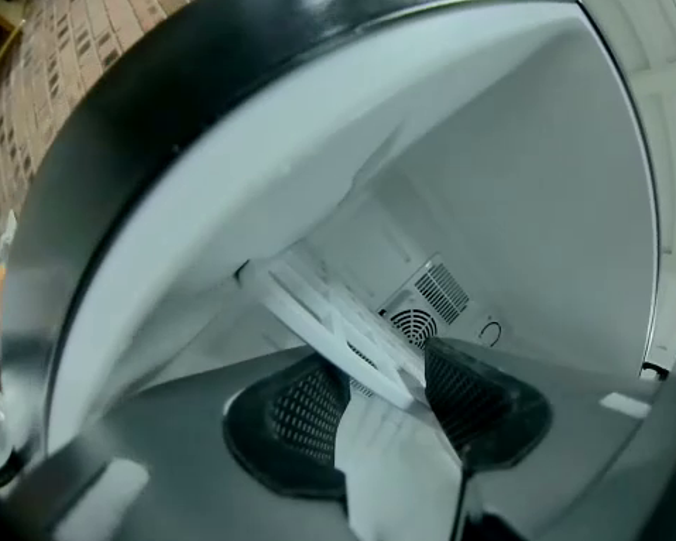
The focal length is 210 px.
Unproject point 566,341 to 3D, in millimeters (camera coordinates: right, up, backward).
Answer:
(275, -102, -169)

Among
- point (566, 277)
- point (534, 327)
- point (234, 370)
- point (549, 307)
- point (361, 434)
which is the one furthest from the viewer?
point (361, 434)

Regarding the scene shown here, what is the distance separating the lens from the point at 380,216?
0.230 m

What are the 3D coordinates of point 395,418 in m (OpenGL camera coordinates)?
(0.075, -0.220, -0.278)

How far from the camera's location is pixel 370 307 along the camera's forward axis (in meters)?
0.249

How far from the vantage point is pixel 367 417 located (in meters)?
0.276

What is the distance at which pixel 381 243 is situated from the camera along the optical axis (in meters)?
0.237

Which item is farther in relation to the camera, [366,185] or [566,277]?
[366,185]

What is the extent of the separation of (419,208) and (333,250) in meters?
0.113

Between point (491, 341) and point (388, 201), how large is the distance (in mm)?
279

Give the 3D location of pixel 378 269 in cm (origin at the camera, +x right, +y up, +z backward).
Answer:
(4.7, 0.1, -24.2)

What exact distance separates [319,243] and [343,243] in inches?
1.03

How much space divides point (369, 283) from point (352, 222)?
0.237 ft

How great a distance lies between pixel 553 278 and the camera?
13.7 centimetres

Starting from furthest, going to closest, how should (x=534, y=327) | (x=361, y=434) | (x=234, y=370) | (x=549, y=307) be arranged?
(x=361, y=434) → (x=534, y=327) → (x=549, y=307) → (x=234, y=370)

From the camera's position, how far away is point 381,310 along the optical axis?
0.821 ft

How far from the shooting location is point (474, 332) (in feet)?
0.905

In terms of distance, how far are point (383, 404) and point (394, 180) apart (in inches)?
11.76

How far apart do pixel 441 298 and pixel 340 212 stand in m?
0.169

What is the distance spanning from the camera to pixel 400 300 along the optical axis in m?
0.250

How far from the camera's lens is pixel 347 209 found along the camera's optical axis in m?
0.226

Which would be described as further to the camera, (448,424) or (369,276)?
(369,276)
